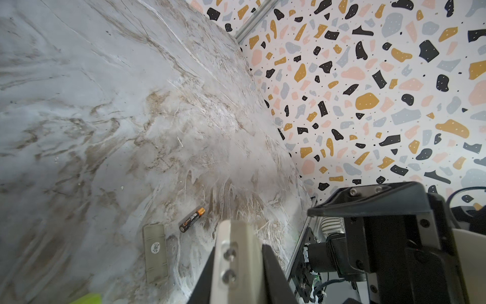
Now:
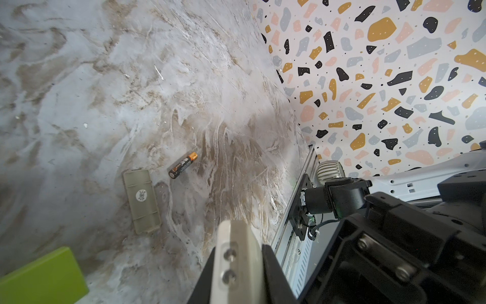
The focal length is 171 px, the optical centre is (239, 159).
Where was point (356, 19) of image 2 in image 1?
[344, 93]
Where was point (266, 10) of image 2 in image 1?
[269, 84]
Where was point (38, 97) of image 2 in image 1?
[95, 168]
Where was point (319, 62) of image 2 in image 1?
[315, 124]
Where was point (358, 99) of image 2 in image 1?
[354, 156]
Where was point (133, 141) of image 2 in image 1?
[154, 199]
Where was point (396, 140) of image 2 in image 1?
hidden
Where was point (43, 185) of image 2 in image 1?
[85, 237]
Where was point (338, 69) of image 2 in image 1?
[333, 130]
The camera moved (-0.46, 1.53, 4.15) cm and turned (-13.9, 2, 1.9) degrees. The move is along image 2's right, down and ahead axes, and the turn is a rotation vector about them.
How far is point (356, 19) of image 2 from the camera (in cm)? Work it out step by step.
Same point in image 1: (344, 93)
Lens distortion: small, but non-square pixels can throw off triangulation
Depth ≈ 52.0 cm
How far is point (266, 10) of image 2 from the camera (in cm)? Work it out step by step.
Same point in image 1: (269, 84)
Lens distortion: small, but non-square pixels can throw off triangulation
Depth ≈ 60.9 cm
